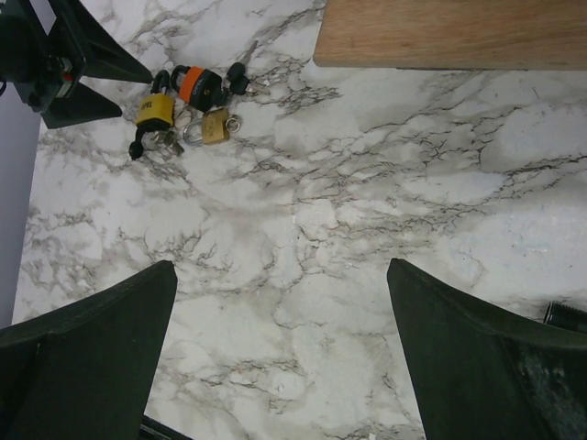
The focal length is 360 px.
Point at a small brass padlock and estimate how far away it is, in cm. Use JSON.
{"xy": [215, 132], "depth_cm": 40.4}
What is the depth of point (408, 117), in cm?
31.4
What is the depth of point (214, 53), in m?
0.431
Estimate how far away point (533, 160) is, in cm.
26.7
